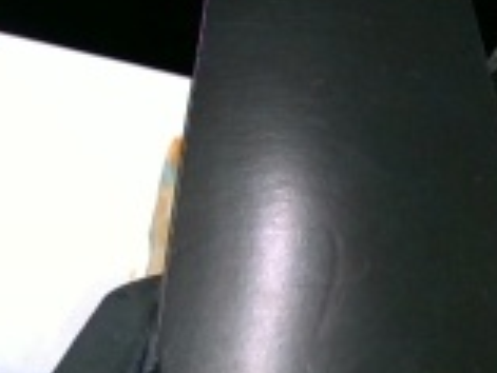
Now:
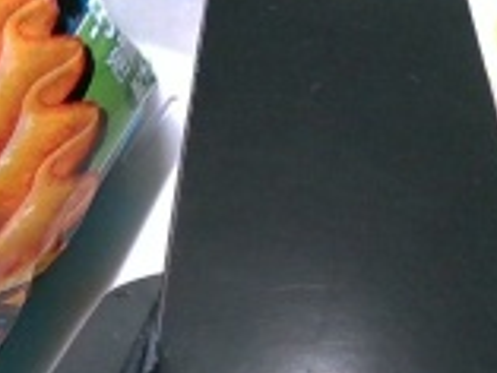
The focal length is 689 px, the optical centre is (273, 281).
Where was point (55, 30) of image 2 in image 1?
out of view
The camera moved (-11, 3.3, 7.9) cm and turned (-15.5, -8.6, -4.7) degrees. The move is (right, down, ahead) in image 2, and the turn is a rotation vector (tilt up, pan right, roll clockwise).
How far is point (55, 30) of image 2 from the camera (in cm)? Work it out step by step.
Match in image 1: out of view, so can't triangulate
Depth ~ 16.7 cm
